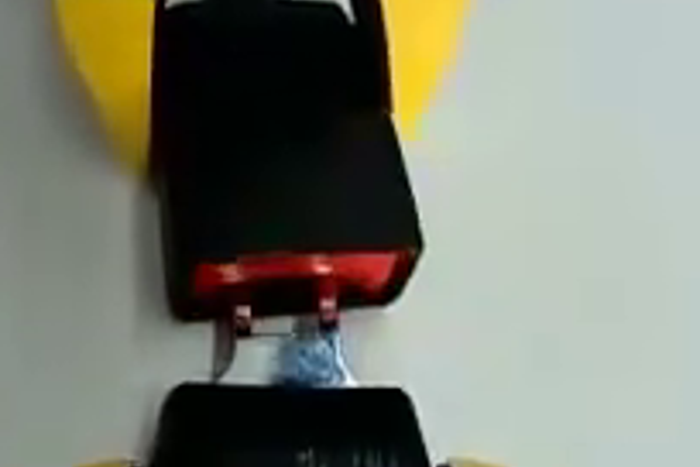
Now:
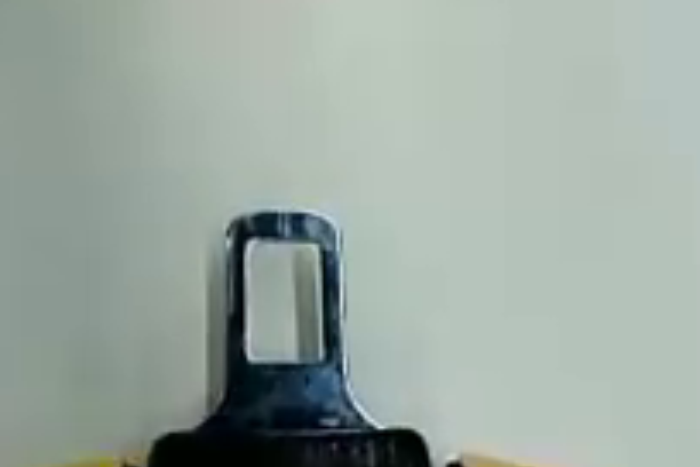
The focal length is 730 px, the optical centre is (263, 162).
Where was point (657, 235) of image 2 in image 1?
out of view
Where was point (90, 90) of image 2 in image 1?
out of view
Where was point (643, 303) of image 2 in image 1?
out of view
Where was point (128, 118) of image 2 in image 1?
out of view
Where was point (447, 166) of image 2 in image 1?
out of view
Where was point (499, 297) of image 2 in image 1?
out of view
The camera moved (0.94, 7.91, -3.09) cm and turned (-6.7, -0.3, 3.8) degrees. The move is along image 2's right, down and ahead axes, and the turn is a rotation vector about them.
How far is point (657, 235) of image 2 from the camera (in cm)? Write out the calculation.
Same point in image 1: out of view, so can't triangulate
Depth by eye ≈ 16.3 cm
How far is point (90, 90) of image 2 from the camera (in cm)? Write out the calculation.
Same point in image 1: out of view, so can't triangulate
Depth by eye ≈ 16.6 cm
